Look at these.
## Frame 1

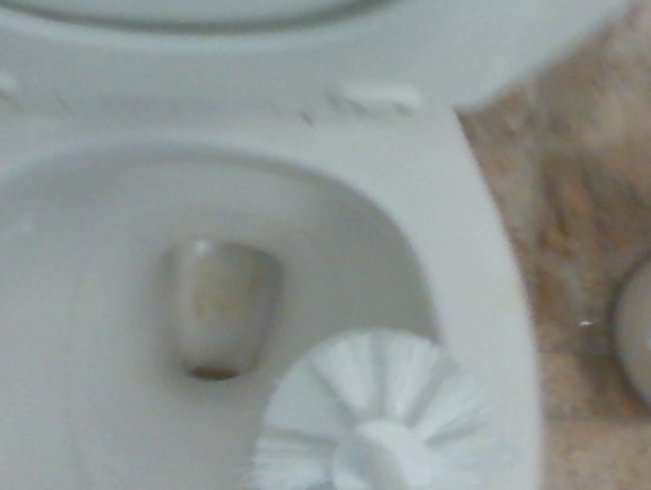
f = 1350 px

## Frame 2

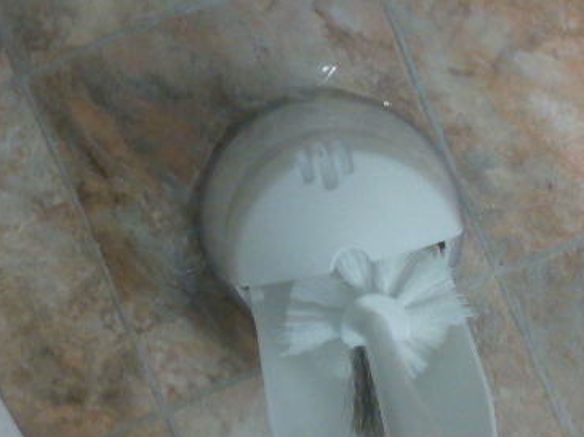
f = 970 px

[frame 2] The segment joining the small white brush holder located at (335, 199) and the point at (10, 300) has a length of 25 centimetres.
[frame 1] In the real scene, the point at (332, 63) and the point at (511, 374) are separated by 16 centimetres, point to point.
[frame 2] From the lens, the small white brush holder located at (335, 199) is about 35 centimetres away.
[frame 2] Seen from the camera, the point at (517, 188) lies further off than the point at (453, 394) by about 11 centimetres.
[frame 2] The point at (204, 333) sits 53 centimetres from the camera.
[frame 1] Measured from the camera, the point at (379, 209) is 65 centimetres away.
